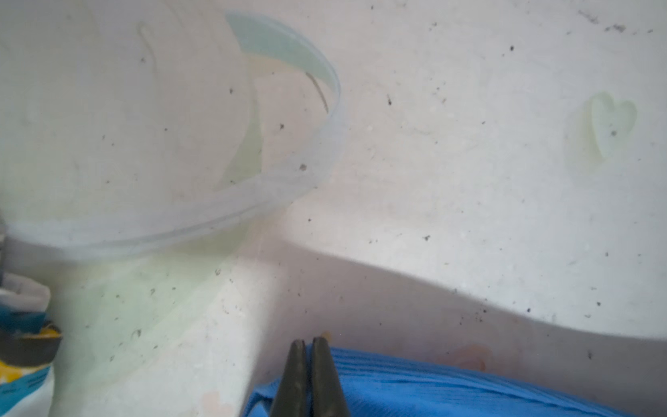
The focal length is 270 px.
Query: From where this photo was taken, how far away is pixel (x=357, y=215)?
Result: The camera's distance to pixel (x=357, y=215) comes out to 13.3 centimeters.
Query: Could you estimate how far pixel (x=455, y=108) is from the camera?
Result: The image puts pixel (x=455, y=108) at a depth of 14.2 centimeters.
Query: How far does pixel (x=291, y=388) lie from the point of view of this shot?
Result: From the viewpoint of this photo, pixel (x=291, y=388) is 7.1 centimeters away.
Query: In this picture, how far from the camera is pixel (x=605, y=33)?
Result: Looking through the camera, pixel (x=605, y=33) is about 16.2 centimeters away.
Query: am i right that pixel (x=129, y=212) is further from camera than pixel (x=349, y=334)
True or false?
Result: false
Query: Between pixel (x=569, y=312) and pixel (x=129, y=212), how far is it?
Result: Taking depth into account, pixel (x=129, y=212) and pixel (x=569, y=312) are 24.3 centimeters apart.
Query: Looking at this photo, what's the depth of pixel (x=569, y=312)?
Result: The image puts pixel (x=569, y=312) at a depth of 17.6 centimeters.
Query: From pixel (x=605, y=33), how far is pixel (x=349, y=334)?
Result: From pixel (x=605, y=33) to pixel (x=349, y=334) it is 20.8 centimeters.
